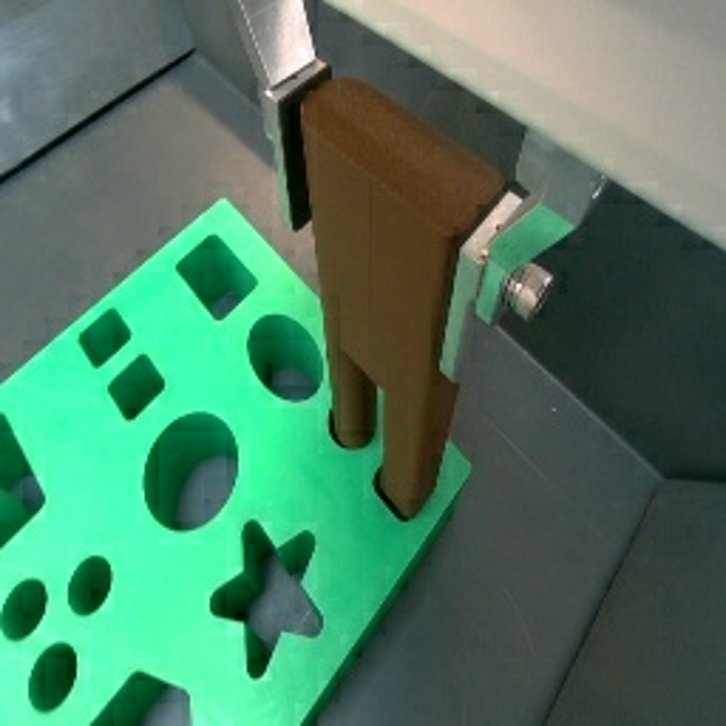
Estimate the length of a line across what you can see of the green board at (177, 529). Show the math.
Real size ≈ 23.0 cm
Edge pixels: (28, 366), (324, 690)
Size in pixels = √((324 − 28)² + (690 − 366)²) = 439 px
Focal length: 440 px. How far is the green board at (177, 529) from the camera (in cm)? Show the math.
Depth = focal length × real size ÷ size in pixels = 440 × 23.0 ÷ 439 = 23.1 cm
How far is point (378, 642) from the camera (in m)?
0.256
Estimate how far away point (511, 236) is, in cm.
10.2
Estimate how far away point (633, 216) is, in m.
0.237
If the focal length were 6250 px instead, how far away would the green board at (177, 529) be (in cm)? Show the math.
Depth = focal length × real size ÷ size in pixels = 6250 × 23.0 ÷ 439 = 327.4 cm
